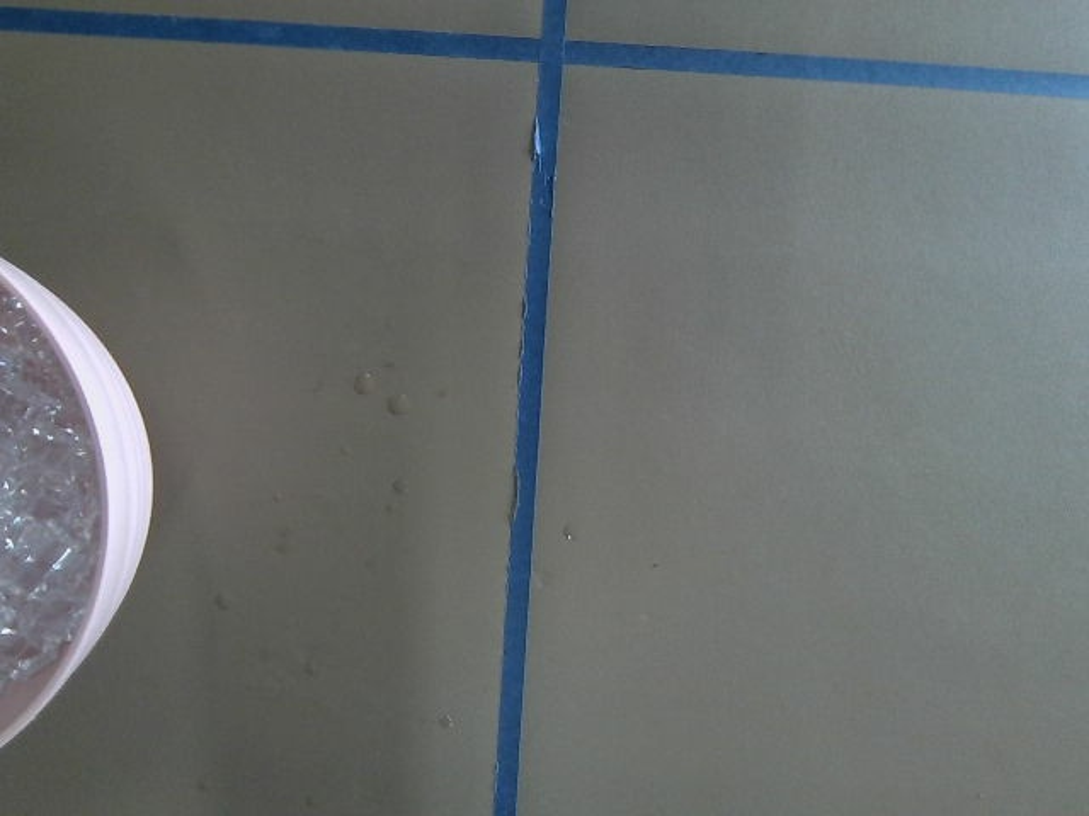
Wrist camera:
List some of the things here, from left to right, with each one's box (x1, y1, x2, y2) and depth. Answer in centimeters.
1. clear bubble wrap: [0, 286, 102, 690]; 30.2 cm
2. pink plastic bowl: [0, 258, 153, 746]; 26.8 cm

